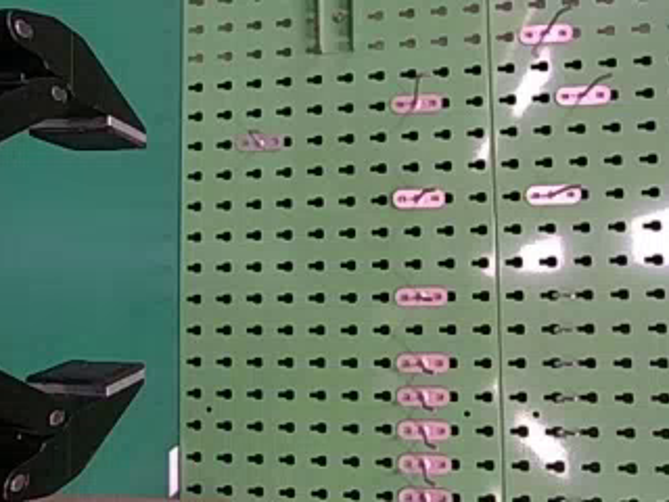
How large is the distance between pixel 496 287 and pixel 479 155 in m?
0.20

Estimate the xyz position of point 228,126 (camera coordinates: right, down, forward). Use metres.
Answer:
(-0.174, -0.205, 0.745)

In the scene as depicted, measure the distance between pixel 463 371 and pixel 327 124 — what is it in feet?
1.41

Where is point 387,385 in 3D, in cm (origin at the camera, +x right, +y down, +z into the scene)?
(7.9, 20.0, 66.5)

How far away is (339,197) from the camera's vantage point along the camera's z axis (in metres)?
0.70

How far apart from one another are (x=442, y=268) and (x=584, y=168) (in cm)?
25.3

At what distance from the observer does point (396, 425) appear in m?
0.66

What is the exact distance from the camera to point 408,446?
0.66m

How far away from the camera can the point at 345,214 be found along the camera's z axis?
696mm

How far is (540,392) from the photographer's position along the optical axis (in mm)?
636

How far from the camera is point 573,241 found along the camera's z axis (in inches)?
25.48

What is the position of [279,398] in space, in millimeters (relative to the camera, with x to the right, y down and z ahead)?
(-84, 224, 684)

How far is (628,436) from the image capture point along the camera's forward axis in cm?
62.4

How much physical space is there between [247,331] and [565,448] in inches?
19.50

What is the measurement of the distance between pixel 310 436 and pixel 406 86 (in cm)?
55.6

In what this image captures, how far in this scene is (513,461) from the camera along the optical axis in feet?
2.09

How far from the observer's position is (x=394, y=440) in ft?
2.16

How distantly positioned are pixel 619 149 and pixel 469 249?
262mm
